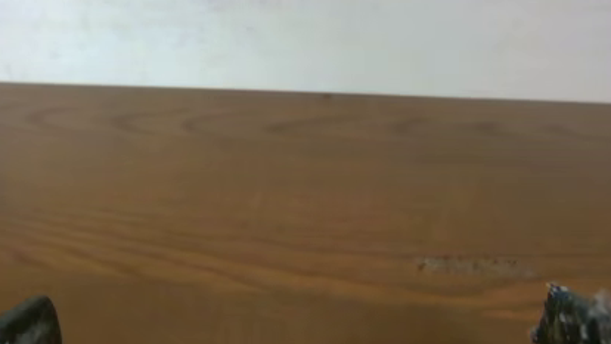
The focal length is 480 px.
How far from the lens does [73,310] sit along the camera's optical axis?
31.8cm

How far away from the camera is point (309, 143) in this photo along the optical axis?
504 mm

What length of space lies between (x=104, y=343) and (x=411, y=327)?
0.632ft

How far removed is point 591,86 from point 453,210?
11.68 inches

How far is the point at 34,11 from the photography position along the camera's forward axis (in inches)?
24.63

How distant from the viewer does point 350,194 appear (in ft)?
1.396

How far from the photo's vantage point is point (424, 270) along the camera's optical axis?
343 millimetres

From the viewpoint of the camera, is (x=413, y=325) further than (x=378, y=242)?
No

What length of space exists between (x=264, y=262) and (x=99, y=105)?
0.374 m

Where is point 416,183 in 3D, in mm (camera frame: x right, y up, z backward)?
(100, -11, -436)

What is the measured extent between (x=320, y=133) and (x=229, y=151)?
0.101 meters

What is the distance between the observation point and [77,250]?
0.370m

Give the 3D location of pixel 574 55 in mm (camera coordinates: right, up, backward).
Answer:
(305, 132, -551)

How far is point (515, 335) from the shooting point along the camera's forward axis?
0.964ft

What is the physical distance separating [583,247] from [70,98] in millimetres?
608

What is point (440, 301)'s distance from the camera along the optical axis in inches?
12.54

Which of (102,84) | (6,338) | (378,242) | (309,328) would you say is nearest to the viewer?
(6,338)

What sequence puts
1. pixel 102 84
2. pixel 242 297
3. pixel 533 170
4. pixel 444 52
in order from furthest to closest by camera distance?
pixel 102 84 → pixel 444 52 → pixel 533 170 → pixel 242 297

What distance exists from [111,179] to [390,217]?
0.871ft

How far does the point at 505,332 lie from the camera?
29.6 cm

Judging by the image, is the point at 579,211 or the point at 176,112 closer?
the point at 579,211

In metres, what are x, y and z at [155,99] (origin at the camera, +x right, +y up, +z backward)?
(-0.195, 0.094, -0.617)

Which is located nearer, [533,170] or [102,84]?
[533,170]
